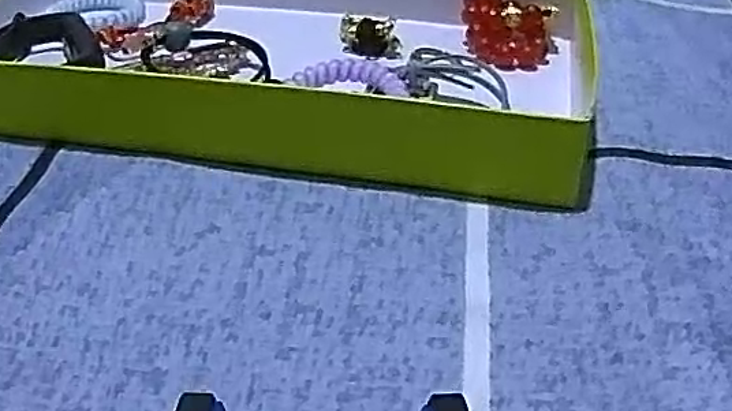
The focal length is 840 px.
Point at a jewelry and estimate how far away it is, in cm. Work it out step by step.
Location: (493, 26)
Opposite edges: (462, 20), (552, 43)
Apparent size = sqrt((552 - 462)**2 + (43 - 20)**2) = 93 px
Physical size ~ 4.2 cm
Distance from the camera = focal length * physical size / apparent size = 840 * 4.2 / 93 = 37.9 cm
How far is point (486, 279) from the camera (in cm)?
24.2
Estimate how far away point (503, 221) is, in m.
0.265
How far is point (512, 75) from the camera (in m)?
0.349
